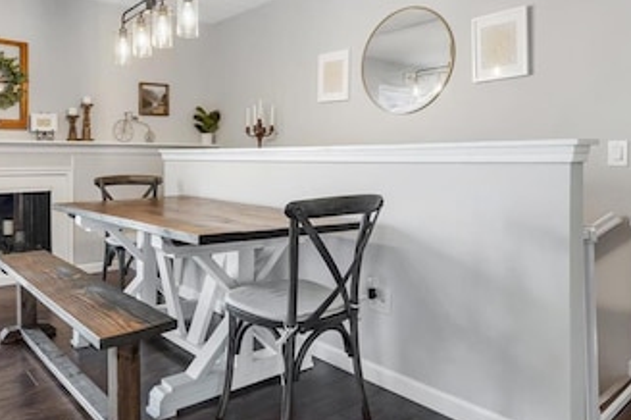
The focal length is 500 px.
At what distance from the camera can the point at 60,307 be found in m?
1.89

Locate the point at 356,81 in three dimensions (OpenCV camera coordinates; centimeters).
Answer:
(28, -99, 378)

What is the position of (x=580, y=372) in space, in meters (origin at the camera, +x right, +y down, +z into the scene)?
(0.87, 0.54, 1.92)

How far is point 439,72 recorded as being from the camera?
321 cm

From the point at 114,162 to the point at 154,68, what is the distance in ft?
3.41

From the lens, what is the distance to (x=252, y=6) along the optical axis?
14.9 feet

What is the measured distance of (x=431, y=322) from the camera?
2.19 metres

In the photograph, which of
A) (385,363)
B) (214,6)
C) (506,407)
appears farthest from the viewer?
(214,6)

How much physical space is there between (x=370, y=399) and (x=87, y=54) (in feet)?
11.8

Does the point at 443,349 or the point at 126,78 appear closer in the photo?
the point at 443,349

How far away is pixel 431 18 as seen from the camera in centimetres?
323

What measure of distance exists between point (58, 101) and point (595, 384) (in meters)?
4.01

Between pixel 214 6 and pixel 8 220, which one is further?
pixel 214 6

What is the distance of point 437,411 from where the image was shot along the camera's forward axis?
7.19 ft

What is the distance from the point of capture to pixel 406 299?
2268mm

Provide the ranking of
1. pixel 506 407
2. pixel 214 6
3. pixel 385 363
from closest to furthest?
1. pixel 506 407
2. pixel 385 363
3. pixel 214 6

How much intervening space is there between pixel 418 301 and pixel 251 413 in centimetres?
83

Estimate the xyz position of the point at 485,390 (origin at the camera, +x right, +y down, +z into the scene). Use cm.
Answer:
(61, 66, 206)

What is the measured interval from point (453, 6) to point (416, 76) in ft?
1.53

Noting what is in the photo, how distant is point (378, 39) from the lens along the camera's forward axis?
141 inches

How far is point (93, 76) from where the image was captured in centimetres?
411

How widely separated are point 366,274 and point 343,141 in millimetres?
1751
